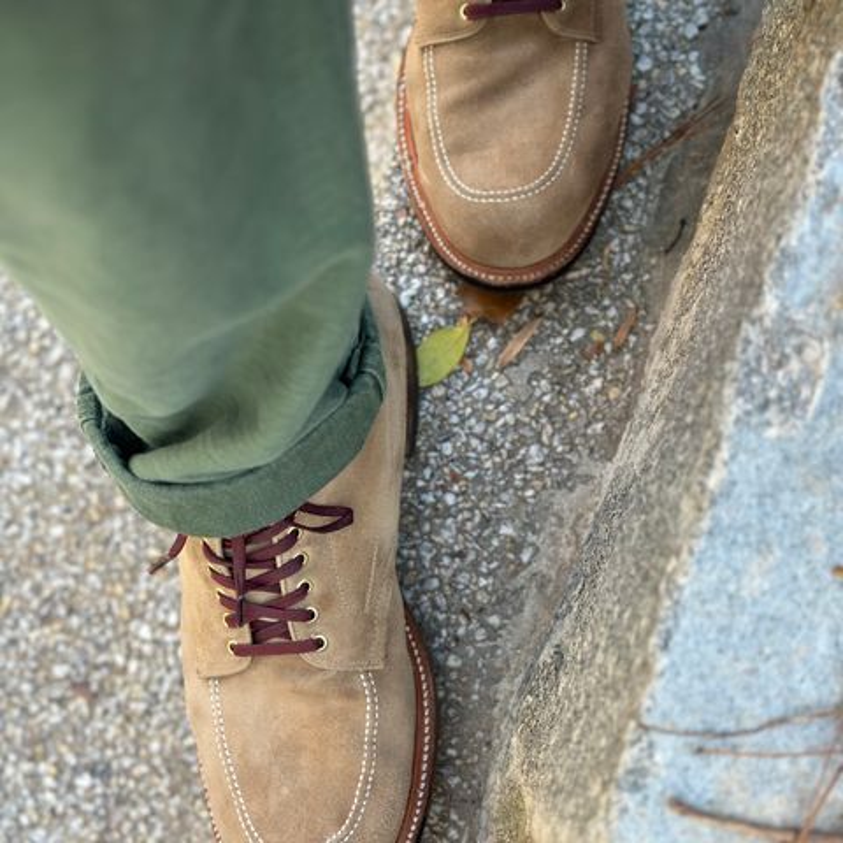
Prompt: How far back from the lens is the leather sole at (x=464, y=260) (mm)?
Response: 910 millimeters or so.

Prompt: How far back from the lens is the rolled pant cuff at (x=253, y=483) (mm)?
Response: Approximately 735 millimeters.

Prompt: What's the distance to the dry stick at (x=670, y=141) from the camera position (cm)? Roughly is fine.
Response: It's 93 centimeters away.

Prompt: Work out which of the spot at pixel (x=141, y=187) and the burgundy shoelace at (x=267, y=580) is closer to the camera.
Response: The spot at pixel (x=141, y=187), it seems.

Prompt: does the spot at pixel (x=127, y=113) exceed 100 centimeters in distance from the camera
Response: no

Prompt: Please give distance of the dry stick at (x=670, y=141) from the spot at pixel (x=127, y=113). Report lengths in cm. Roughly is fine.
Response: Around 42 centimeters.

